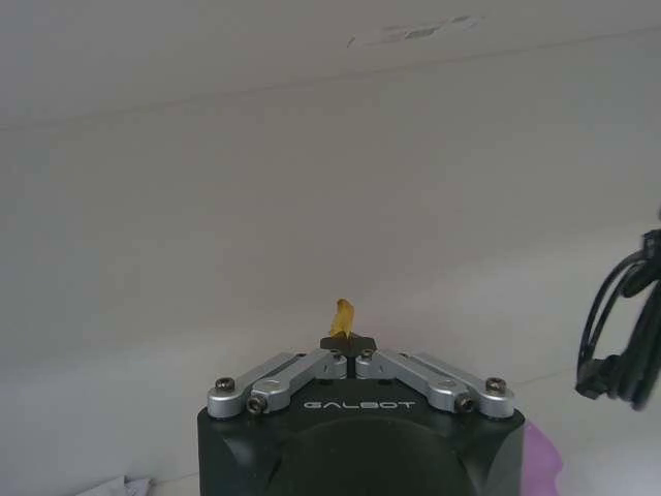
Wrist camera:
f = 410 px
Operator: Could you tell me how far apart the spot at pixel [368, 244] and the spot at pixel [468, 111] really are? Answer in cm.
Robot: 15.3 cm
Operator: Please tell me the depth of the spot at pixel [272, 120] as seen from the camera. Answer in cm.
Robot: 33.7 cm
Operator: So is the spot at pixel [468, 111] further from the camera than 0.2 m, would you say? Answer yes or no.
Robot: yes
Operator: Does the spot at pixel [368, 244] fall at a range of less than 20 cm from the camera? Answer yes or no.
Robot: no
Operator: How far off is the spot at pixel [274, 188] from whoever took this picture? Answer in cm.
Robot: 35.0 cm
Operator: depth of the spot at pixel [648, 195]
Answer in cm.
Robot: 42.1 cm
